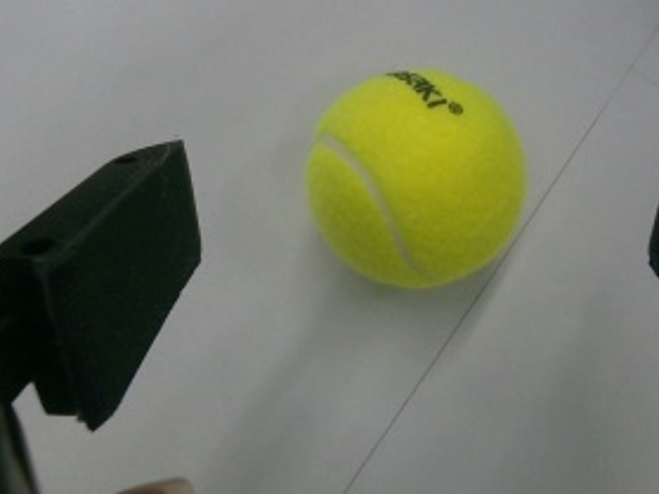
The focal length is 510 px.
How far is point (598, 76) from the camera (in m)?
0.224
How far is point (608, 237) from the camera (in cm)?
19.6
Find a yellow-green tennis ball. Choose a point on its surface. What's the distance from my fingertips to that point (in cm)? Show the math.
Where the fingertips would meet: at (414, 188), depth ≈ 10.8 cm
Yellow-green tennis ball: at (414, 173), depth ≈ 12.9 cm
Ahead = object depth − fingertip depth = 12.9 − 10.8 = 2.1 cm
Right of the fingertips ≈ 0.1 cm
Down from the fingertips ≈ -0.5 cm
Straight-line distance = √(ahead² + right² + down²) = √(2.1² + 0.1² + (-0.5)²) = 2.2 cm
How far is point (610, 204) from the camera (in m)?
0.201
